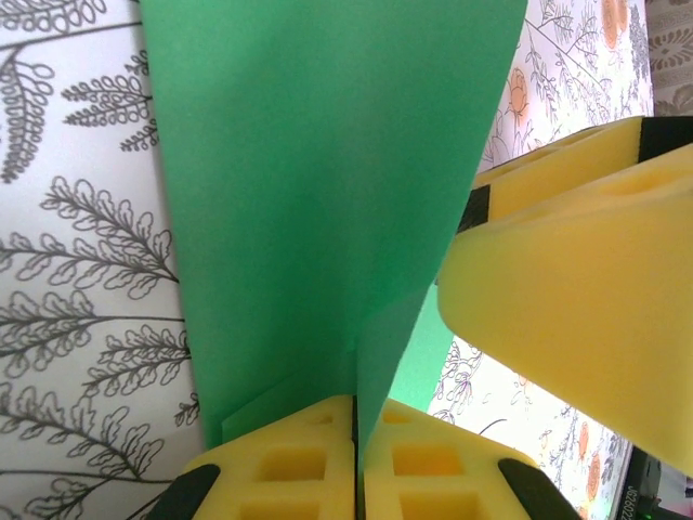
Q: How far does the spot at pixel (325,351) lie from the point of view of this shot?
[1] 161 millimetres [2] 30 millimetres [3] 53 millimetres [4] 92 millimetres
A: [4] 92 millimetres
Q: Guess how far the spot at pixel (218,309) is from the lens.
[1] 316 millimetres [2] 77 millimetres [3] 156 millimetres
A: [2] 77 millimetres
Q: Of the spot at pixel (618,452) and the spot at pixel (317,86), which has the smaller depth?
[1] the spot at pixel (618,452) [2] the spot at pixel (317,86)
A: [2] the spot at pixel (317,86)
